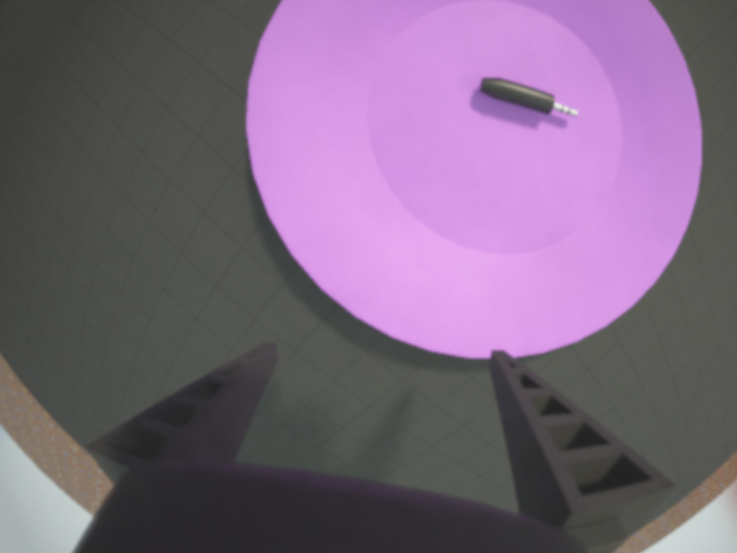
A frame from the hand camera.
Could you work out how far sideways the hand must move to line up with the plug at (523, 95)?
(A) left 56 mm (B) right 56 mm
(B) right 56 mm

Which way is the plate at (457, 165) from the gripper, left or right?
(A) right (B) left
(A) right

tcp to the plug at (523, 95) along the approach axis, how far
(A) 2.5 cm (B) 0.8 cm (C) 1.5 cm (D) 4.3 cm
(D) 4.3 cm

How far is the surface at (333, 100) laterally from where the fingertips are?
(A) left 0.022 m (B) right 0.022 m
(A) left 0.022 m

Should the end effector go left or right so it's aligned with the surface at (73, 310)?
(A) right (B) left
(B) left

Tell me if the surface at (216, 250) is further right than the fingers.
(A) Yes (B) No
(B) No

